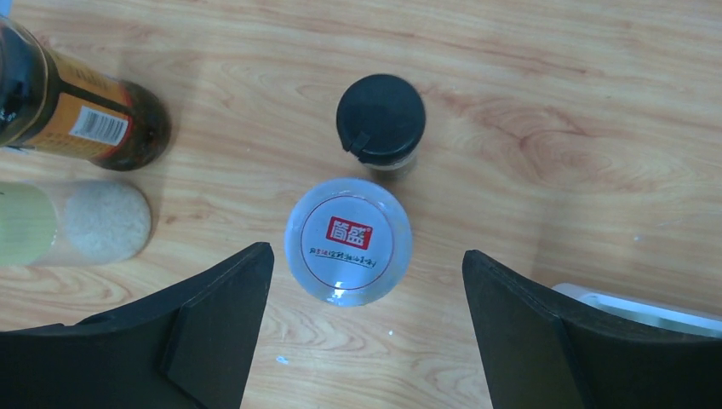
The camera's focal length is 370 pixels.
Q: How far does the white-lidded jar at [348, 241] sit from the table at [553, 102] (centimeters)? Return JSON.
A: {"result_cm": 18.8}
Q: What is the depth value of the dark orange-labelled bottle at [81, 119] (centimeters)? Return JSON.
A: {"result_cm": 20.5}
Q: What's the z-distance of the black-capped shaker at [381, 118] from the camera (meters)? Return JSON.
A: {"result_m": 0.164}
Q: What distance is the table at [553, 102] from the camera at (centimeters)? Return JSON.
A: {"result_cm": 25.8}
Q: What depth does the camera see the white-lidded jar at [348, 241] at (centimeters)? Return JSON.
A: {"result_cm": 17.2}
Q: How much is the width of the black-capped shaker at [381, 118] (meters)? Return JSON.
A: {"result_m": 0.040}
